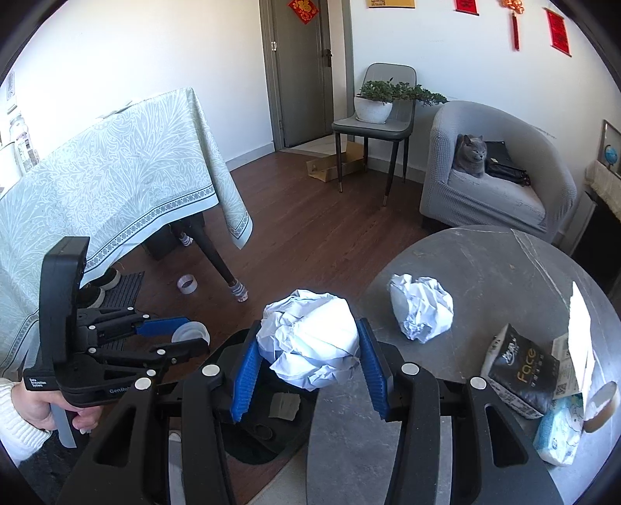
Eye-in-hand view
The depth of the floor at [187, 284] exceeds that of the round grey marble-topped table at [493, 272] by 70 cm.
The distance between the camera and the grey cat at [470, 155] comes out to 71 cm.
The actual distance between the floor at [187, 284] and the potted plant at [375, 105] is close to 128 cm.
